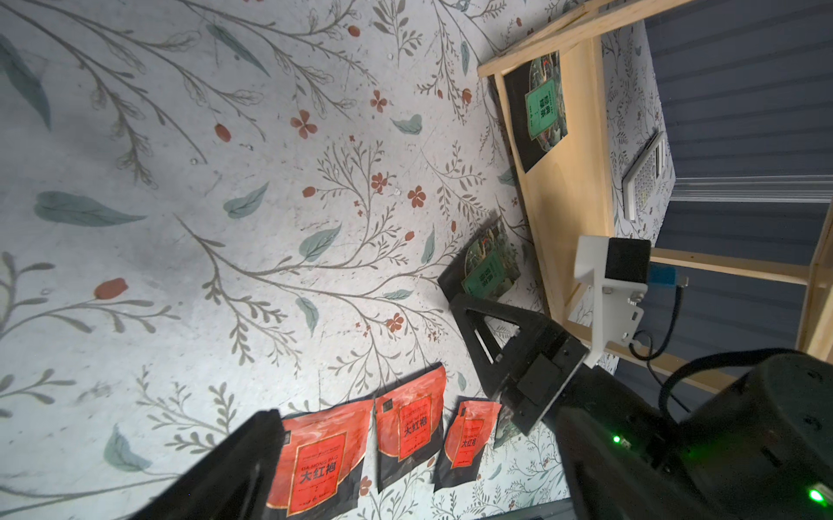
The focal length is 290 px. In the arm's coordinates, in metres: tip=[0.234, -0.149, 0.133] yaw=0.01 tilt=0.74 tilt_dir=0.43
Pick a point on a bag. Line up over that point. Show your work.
Bag: pixel (409, 408)
Spot straight below the gripper: (294, 315)
Offset right in the image ≈ 0.088 m
Offset up in the image ≈ -0.102 m
Image right, in the arm's axes = (cos(yaw), sin(yaw)) = (cos(0.01), sin(0.01)) = (1.000, 0.010)
Image up, in the arm's axes = (-sin(yaw), cos(yaw)) = (-0.010, 1.000)
Move = offset right × image right + offset up × image up = 0.088 × (1.000, 0.010) + (-0.102) × (-0.010, 1.000) = (0.089, -0.101) m
Goal = tip + move = (0.234, -0.149) + (0.089, -0.101) = (0.323, -0.250) m
Length of the move = √(0.089² + (-0.101)²) = 0.135 m
Lined up before the move (within 0.02 m)? 0.135 ≥ 0.02, so no
